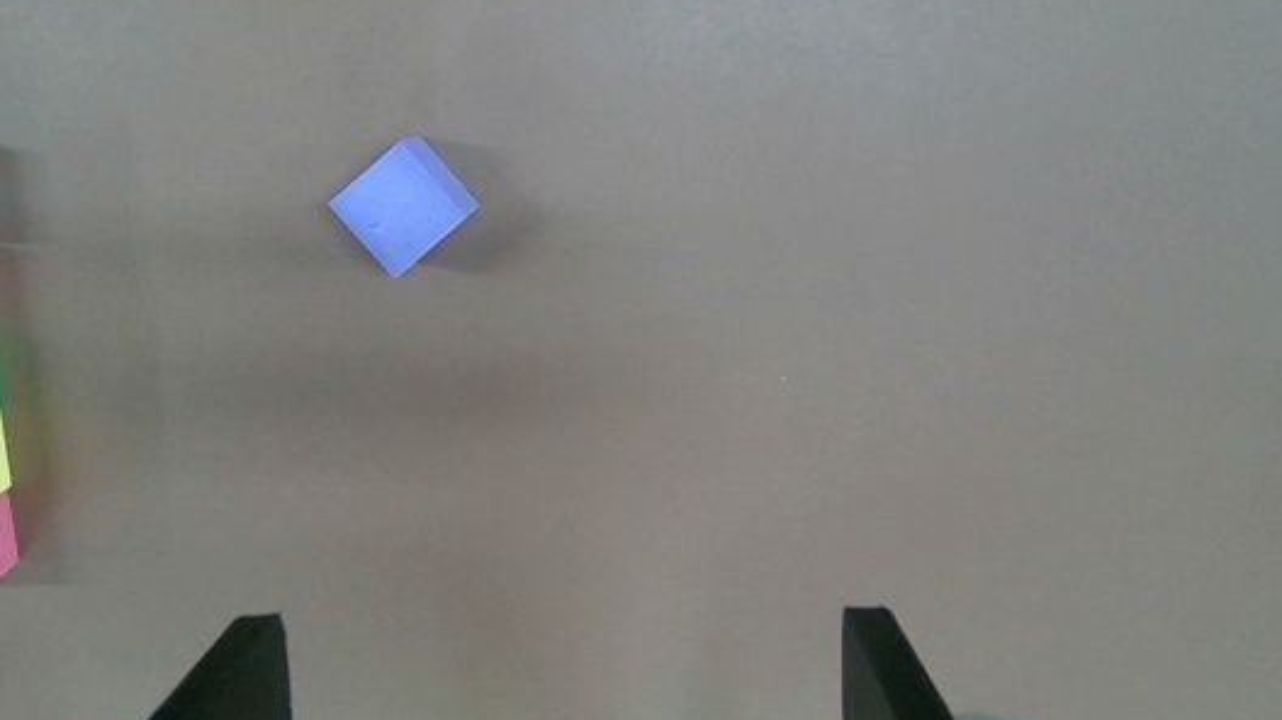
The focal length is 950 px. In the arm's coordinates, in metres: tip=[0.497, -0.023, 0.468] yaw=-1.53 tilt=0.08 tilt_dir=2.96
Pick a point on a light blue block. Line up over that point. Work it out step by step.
Light blue block: pixel (405, 205)
Where the gripper would land: (616, 239)
Error right in the image ≈ -0.125 m
Error up in the image ≈ 0.030 m
Image right, in the arm's axes = (cos(yaw), sin(yaw)) = (cos(-1.53), sin(-1.53)) = (0.041, -0.999)
Image up, in the arm's axes = (-sin(yaw), cos(yaw)) = (0.999, 0.041)
Move = error right × image right + error up × image up = -0.125 × (0.041, -0.999) + 0.030 × (0.999, 0.041) = (0.025, 0.126) m
Goal = tip + move = (0.497, -0.023) + (0.025, 0.126) = (0.522, 0.103) m
Length of the move = √(0.025² + 0.126²) = 0.128 m
Lined up before moving (within 0.02 m)? 0.128 ≥ 0.02, so no
